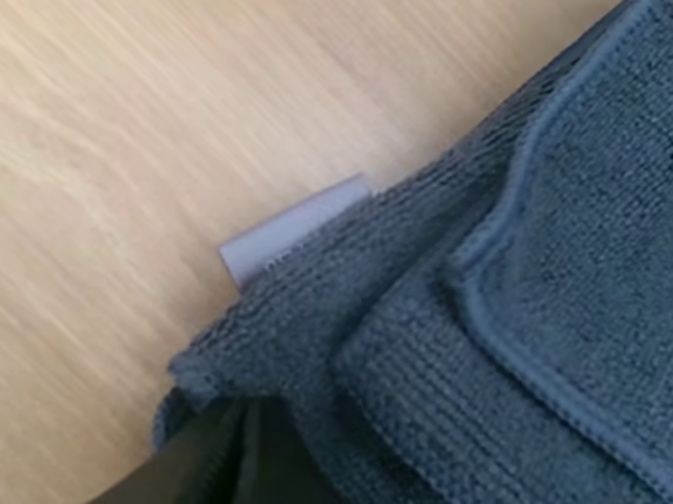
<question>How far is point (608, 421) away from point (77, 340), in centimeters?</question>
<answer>About 9.6 cm apart.</answer>
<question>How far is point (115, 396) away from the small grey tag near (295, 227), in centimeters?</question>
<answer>About 4.9 cm apart.</answer>
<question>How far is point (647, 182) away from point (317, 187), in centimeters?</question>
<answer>About 7.4 cm apart.</answer>
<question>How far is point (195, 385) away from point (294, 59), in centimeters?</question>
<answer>About 7.5 cm apart.</answer>
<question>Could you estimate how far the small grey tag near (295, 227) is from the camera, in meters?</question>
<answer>0.135 m or so.</answer>
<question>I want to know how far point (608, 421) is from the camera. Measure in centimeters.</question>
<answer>Maybe 11.1 cm.</answer>
